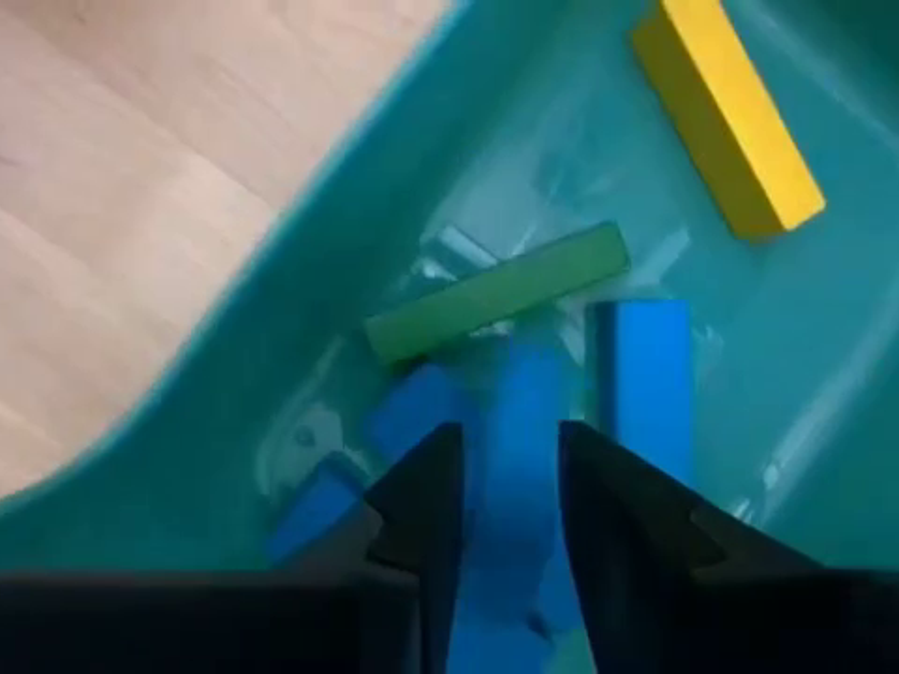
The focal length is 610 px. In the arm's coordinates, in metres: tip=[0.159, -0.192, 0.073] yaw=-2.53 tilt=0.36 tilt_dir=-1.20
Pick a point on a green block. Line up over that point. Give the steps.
Green block: at (495, 291)
Where the gripper would land: (468, 400)
Error right in the image ≈ 0.006 m
Error up in the image ≈ 0.031 m
Image right, in the arm's axes = (cos(yaw), sin(yaw)) = (cos(-2.53), sin(-2.53)) = (-0.819, -0.574)
Image up, in the arm's axes = (-sin(yaw), cos(yaw)) = (0.574, -0.819)
Move = error right * image right + error up * image up = 0.006 * (-0.819, -0.574) + 0.031 * (0.574, -0.819) = (0.013, -0.029) m
Goal = tip + move = (0.159, -0.192) + (0.013, -0.029) = (0.172, -0.221) m
Length of the move = sqrt(0.013^2 + (-0.029)^2) = 0.032 m
Lined up before moving (within 0.02 m)? 0.032 >= 0.02, so no
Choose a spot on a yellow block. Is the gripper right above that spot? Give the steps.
Yellow block: at (727, 113)
Where the gripper would land: (468, 400)
Error right in the image ≈ 0.071 m
Error up in the image ≈ 0.082 m
Image right, in the arm's axes = (cos(yaw), sin(yaw)) = (cos(-2.53), sin(-2.53)) = (-0.819, -0.574)
Image up, in the arm's axes = (-sin(yaw), cos(yaw)) = (0.574, -0.819)
Move = error right * image right + error up * image up = 0.071 * (-0.819, -0.574) + 0.082 * (0.574, -0.819) = (-0.011, -0.108) m
Goal = tip + move = (0.159, -0.192) + (-0.011, -0.108) = (0.148, -0.300) m
Length of the move = sqrt((-0.011)^2 + (-0.108)^2) = 0.109 m
Lined up (within 0.02 m)? 0.109 >= 0.02, so no
